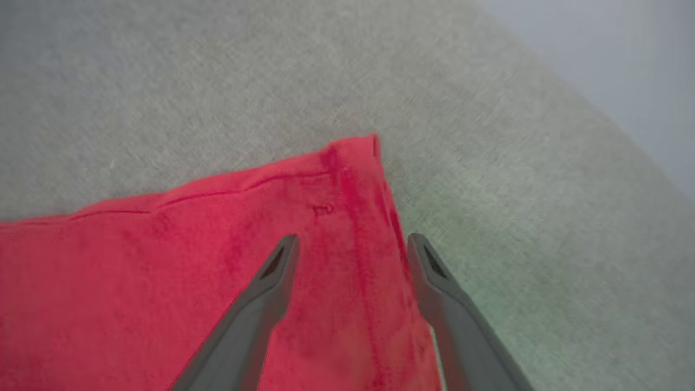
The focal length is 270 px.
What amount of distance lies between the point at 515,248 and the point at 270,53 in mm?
147

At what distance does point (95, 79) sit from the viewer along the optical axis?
119mm

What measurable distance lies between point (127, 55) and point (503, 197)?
0.189 meters

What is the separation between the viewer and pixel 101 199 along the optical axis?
0.113 metres

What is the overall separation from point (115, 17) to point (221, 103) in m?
0.071

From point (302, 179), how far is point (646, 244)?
182mm

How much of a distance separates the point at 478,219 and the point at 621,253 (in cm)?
8.2

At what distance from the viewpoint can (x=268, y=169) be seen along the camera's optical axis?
0.120 meters

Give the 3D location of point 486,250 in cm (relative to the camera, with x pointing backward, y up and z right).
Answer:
(-12.2, -2.5, 6.4)

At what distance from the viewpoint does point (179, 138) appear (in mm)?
117

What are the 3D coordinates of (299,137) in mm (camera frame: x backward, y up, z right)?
(-122, 26, -21)

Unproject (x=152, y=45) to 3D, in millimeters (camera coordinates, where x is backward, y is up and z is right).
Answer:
(-123, 71, -91)

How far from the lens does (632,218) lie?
137mm

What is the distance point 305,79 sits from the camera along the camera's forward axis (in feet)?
0.416

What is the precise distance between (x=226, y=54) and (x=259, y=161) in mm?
55

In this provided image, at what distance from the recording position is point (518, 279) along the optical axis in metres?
0.121

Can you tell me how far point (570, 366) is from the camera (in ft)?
0.386

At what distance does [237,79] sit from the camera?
12.3 centimetres
